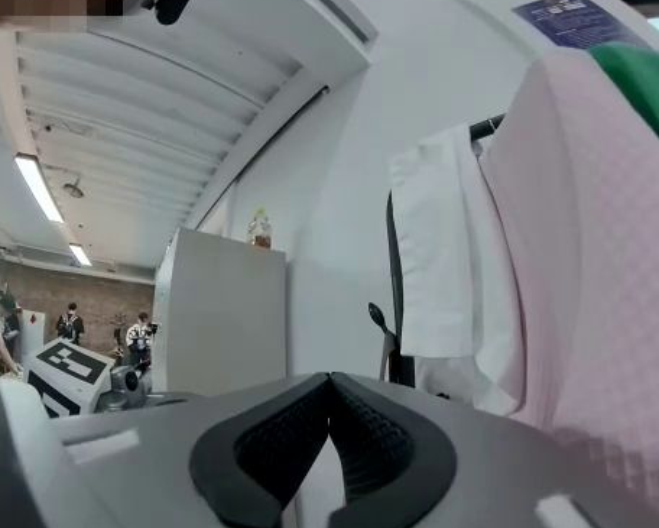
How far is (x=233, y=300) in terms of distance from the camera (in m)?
0.628

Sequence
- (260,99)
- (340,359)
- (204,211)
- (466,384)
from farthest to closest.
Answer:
(204,211) > (260,99) > (340,359) > (466,384)

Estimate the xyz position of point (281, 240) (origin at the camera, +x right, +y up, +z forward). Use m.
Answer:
(-0.202, 0.097, 0.900)

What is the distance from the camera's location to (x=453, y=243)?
0.208 metres

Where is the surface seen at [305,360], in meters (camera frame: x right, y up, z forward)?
(-0.079, -0.316, 0.671)

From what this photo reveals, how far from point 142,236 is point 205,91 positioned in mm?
2271

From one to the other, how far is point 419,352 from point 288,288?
25.49 inches

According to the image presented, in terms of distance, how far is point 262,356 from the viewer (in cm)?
64.7

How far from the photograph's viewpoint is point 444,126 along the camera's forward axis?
1.585ft

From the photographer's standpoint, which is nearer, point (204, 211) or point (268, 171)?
point (268, 171)

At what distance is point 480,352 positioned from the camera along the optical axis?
155 mm

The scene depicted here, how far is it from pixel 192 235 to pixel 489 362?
71.1 centimetres

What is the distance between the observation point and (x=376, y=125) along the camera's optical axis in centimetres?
65.6

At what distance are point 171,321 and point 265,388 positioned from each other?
56.7cm

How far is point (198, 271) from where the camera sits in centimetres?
57.4

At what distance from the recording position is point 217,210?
1671 millimetres

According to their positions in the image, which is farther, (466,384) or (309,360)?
(309,360)

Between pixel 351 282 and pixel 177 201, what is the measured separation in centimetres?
215.3

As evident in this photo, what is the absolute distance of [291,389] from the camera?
0.086 m

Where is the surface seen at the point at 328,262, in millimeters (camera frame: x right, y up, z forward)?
(-2, 5, 681)

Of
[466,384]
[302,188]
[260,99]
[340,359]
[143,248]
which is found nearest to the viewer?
[466,384]

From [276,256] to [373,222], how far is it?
376 mm

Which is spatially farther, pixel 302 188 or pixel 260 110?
pixel 260 110
